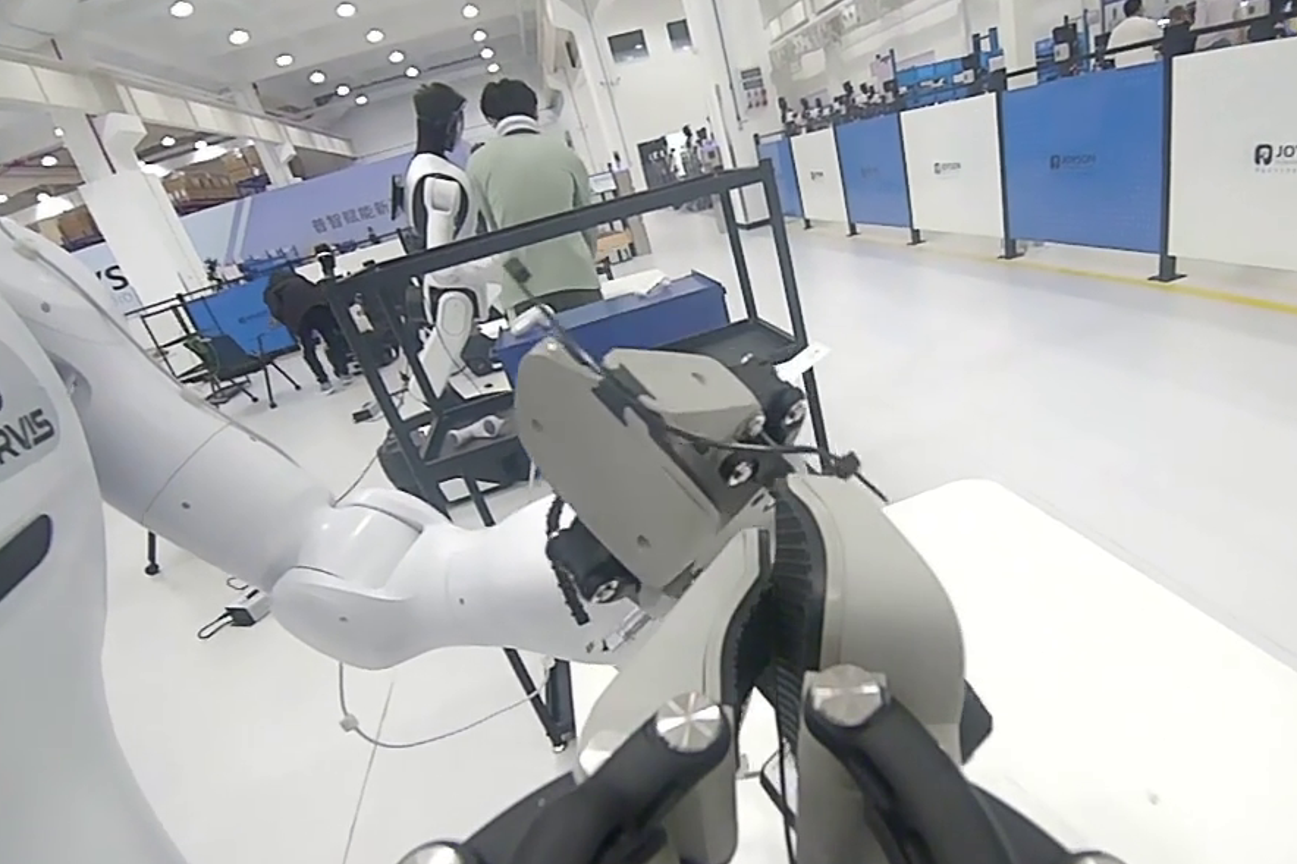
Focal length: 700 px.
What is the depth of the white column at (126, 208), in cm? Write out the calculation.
Physical size ≈ 55.9 cm
Opposite edges: (96, 222), (165, 193)
Apparent size = √((165 - 96)² + (222 - 193)²) = 75 px
Depth = focal length · physical size / apparent size = 700 · 55.9 / 75 = 521.7 cm
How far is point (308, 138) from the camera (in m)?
5.948
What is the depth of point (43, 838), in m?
0.290
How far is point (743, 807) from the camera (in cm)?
58.4
